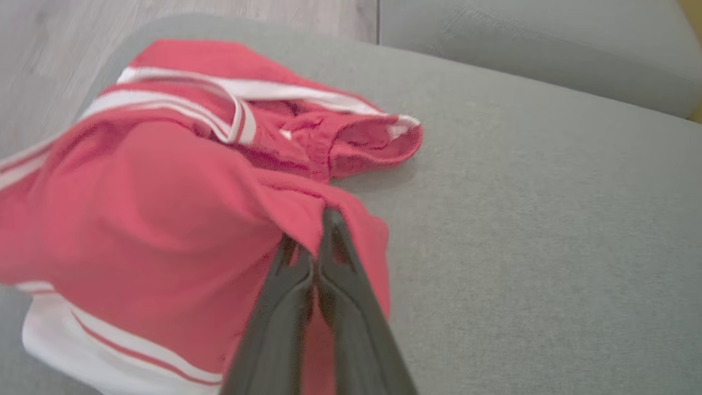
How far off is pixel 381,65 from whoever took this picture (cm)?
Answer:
38.3 cm.
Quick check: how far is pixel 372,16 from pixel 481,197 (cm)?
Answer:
86.2 cm.
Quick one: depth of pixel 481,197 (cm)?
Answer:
32.7 cm.
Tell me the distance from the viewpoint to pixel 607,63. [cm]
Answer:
60.7 cm.
